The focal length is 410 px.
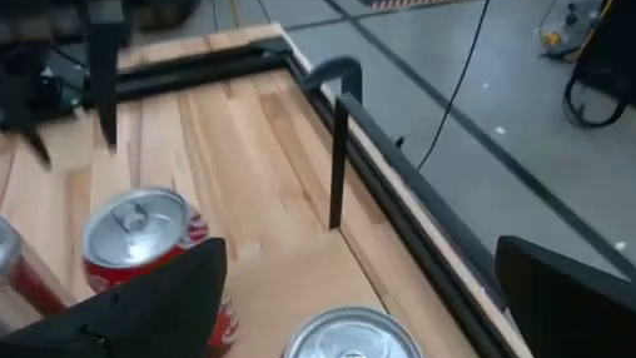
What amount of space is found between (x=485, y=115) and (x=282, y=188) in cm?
179.7

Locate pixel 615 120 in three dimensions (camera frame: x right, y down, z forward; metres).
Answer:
(1.377, -0.269, 1.839)

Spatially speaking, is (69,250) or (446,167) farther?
(446,167)

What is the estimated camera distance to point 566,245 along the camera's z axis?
4.632ft

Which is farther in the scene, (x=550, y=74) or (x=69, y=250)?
(x=550, y=74)

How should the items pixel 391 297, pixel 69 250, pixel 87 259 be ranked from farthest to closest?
pixel 69 250
pixel 391 297
pixel 87 259

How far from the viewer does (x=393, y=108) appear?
2.05 meters

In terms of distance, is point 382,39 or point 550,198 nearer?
point 550,198

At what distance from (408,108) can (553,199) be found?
2.624 ft

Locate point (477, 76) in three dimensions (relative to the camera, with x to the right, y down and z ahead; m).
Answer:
(0.903, -0.576, 2.277)

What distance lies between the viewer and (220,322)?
0.835 ft

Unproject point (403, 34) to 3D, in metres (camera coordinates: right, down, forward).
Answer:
(0.567, -0.952, 2.672)

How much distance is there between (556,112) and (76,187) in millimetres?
2164

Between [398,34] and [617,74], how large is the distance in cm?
126.2

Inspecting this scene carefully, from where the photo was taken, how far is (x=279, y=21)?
2.84 meters

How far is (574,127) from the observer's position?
1916 mm

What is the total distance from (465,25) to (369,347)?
299.7cm

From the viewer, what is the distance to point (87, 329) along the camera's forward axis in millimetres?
61

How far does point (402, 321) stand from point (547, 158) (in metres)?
1.71

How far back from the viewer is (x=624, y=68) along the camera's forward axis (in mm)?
1923

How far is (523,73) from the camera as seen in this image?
229.1 cm

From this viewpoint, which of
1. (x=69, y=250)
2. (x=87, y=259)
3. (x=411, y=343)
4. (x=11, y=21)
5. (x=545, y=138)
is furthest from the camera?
(x=545, y=138)

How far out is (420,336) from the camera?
0.33m
